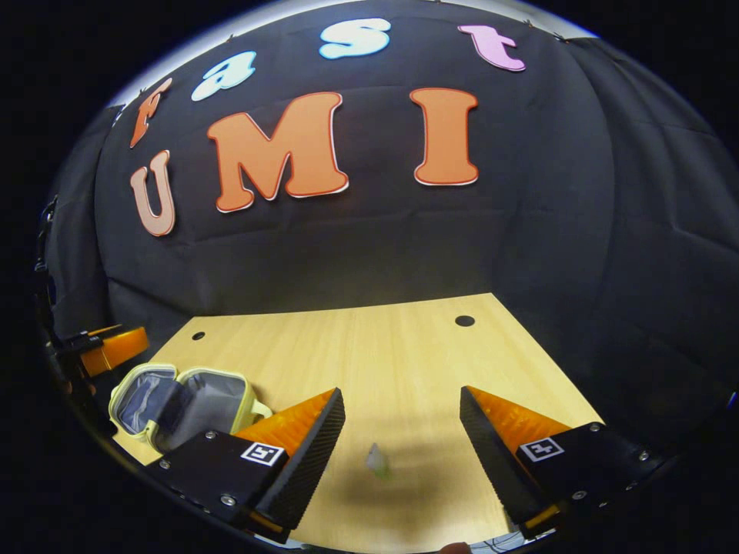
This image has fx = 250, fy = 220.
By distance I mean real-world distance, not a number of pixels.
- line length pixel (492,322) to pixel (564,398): 0.317 m
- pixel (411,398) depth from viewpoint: 0.401 m
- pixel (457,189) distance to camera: 0.576 m
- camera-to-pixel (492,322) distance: 0.590 m
